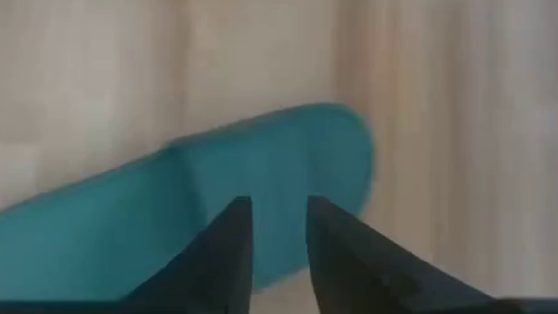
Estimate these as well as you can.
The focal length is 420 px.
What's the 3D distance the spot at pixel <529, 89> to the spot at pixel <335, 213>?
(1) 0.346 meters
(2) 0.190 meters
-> 1
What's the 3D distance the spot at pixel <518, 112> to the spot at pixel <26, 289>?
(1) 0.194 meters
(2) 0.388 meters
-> 2
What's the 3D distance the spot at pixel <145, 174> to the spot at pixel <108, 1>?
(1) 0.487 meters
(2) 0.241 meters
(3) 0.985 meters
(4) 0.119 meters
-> 4
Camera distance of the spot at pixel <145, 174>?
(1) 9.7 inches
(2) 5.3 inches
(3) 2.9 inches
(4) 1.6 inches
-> 1
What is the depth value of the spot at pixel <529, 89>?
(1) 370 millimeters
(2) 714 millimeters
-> 1
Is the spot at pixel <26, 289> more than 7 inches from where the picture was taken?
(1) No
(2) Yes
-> 2
